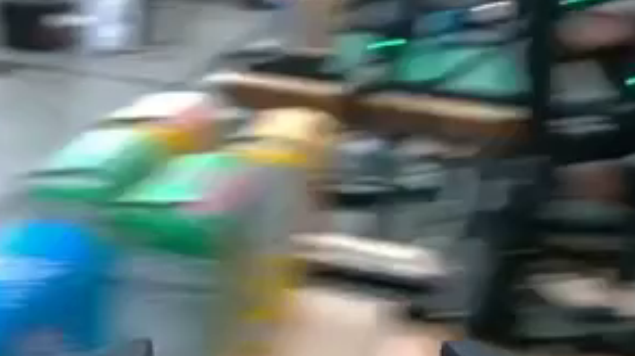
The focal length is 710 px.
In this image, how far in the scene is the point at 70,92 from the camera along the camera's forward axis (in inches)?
162.18

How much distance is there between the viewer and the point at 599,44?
0.634m

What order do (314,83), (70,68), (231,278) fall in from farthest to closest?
1. (70,68)
2. (314,83)
3. (231,278)

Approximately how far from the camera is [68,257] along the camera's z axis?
0.244m

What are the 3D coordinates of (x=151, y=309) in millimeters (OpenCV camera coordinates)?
(-70, 55, 287)

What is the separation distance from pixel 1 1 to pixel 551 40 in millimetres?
4999

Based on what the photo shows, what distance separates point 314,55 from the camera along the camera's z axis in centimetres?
198.6

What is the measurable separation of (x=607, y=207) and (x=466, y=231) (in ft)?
0.566

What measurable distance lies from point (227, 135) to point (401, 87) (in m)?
1.422

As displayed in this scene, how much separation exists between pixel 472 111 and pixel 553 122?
3.276ft

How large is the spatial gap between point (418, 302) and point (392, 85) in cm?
109.8

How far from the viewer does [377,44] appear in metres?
2.019

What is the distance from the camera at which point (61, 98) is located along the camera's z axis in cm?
400.3

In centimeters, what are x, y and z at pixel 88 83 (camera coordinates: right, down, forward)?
(-145.2, -59.4, 438.5)

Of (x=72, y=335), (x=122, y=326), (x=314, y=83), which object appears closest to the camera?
(x=72, y=335)

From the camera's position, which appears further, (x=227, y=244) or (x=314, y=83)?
(x=314, y=83)

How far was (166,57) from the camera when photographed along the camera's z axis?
5.041 meters

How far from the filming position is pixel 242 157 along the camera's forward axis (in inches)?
13.39

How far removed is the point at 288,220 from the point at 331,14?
1778 mm

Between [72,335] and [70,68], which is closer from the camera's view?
[72,335]

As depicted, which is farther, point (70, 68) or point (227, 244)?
point (70, 68)

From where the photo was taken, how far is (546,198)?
0.692 m

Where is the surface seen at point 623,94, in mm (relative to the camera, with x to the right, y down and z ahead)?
(242, -65, 601)
